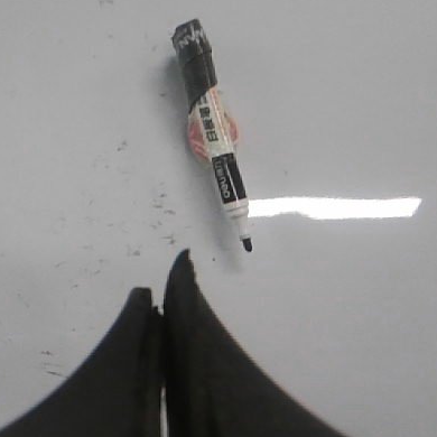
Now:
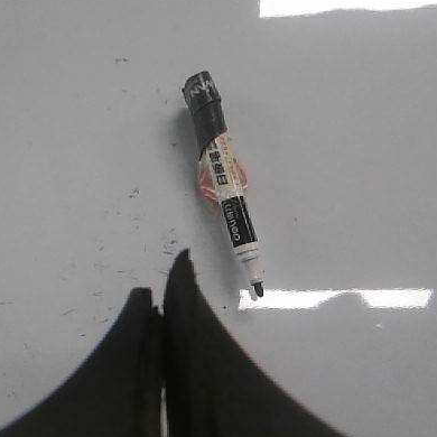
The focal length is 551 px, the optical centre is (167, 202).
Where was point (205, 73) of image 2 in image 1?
[195, 22]
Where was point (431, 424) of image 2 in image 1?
[407, 367]
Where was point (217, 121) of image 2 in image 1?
[208, 74]
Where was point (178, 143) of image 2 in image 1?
[167, 93]
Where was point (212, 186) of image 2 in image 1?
[202, 142]
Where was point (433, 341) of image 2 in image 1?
[413, 290]
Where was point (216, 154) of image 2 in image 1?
[206, 109]
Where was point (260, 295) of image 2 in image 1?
[249, 250]
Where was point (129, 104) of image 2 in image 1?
[116, 51]
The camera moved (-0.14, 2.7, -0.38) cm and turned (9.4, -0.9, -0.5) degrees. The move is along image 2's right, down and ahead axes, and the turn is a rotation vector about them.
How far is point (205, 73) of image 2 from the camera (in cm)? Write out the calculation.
Same point in image 1: (195, 22)
Lens distortion: small
Without the rotation = (195, 22) rotated by (-9.4, 0.9, 0.5) degrees = (204, 118)
Parallax in y = 118 - 73 = 45 px
Pixels from centre = 118 - 202 = -84 px
Depth = (focal length * move down - pixels from centre * move ahead) / parallax = (551 * 2.7 - (-84) * (-0.38)) / 45 = (1487.7 - 31.92) / 45 = 1455.78 / 45 = 32.4 cm
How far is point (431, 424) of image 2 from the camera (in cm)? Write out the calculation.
Same point in image 1: (407, 367)
Lens distortion: small
Without the rotation = (407, 367) rotated by (-9.4, 0.9, 0.5) degrees = (432, 476)
Parallax in y = 476 - 424 = 52 px
Pixels from centre = 476 - 202 = 274 px
Depth = (focal length * move down - pixels from centre * move ahead) / parallax = (551 * 2.7 - 274 * (-0.38)) / 52 = (1487.7 - (-104.12)) / 52 = 1591.82 / 52 = 30.6 cm
